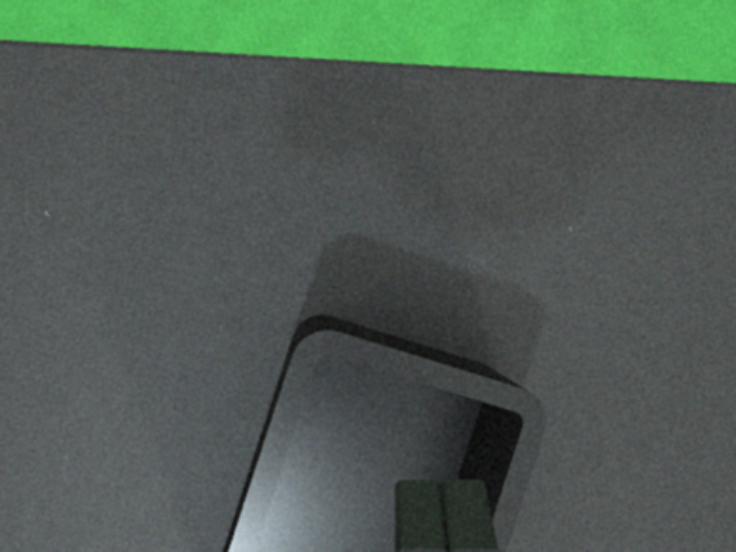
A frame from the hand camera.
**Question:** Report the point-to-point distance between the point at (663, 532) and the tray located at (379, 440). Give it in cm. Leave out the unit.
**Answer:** 11

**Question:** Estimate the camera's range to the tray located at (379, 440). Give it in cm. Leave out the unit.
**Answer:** 25

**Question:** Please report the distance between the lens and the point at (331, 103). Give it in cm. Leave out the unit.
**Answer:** 25

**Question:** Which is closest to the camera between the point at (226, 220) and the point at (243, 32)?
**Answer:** point at (226, 220)

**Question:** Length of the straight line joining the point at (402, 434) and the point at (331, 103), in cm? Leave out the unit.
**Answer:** 11

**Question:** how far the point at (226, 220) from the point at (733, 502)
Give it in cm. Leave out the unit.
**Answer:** 20

